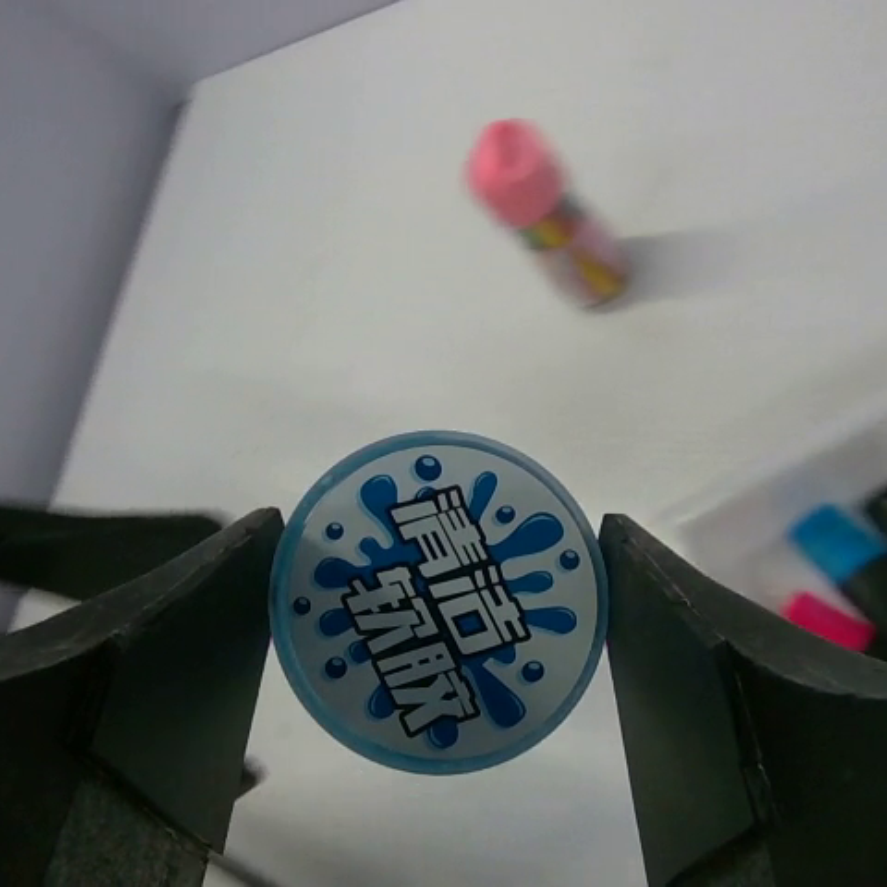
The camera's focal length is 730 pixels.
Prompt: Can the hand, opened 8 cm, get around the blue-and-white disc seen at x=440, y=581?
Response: yes

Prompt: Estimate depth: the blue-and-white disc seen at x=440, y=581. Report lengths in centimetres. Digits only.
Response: 12.9

